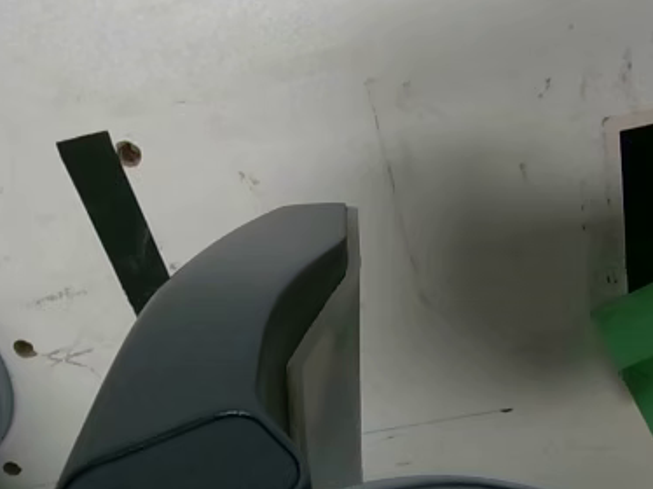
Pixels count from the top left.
### does pixel [56, 154] exceed 200 mm in distance from the camera
True or false?
True.

### In this photo, does pixel [620, 61] lie less than 320 mm from the point the shot was taken from? True or false?
True.

### Q: distance between pixel [56, 154] and pixel [149, 224]? Tell me briefly.
The direct distance between pixel [56, 154] and pixel [149, 224] works out to 40 mm.

### Distance of pixel [91, 372] from the lens? Tell me briefly.
In this image, the depth of pixel [91, 372] is roughly 287 mm.

### how far away is pixel [479, 402] from pixel [91, 372]
Tell me briefly.
Pixel [479, 402] lies at a distance from pixel [91, 372] of about 166 mm.

### Which is at less depth: pixel [479, 402] or pixel [138, 477]? Tell me briefly.
Of pixel [479, 402] and pixel [138, 477], the lower depth value goes to pixel [138, 477].

### What is the depth value of pixel [149, 224]? Tell me briefly.
Pixel [149, 224] is at a depth of 257 mm.

